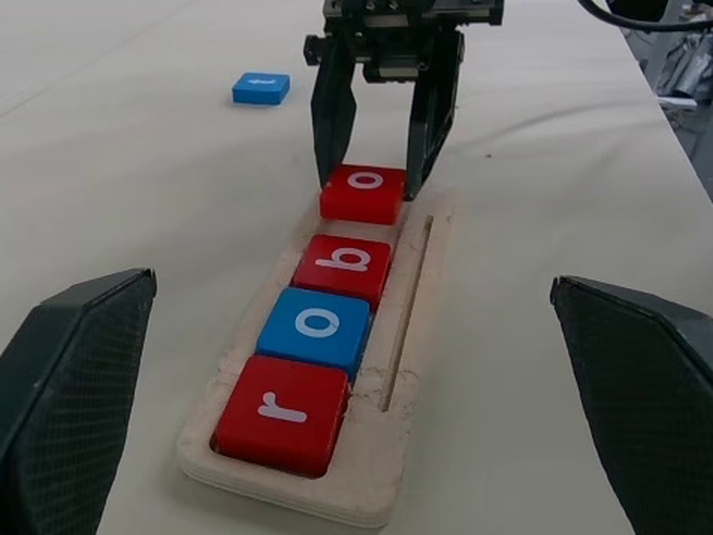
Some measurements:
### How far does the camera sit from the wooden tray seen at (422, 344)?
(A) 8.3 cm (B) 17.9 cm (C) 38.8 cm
(B)

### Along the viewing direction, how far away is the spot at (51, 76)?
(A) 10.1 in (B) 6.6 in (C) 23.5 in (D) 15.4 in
(D)

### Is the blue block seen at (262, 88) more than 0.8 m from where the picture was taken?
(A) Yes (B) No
(B)

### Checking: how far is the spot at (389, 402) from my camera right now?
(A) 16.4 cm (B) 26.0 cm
(A)

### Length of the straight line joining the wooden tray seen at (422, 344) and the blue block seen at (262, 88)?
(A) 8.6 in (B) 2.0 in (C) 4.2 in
(A)

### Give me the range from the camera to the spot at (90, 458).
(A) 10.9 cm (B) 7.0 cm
(B)

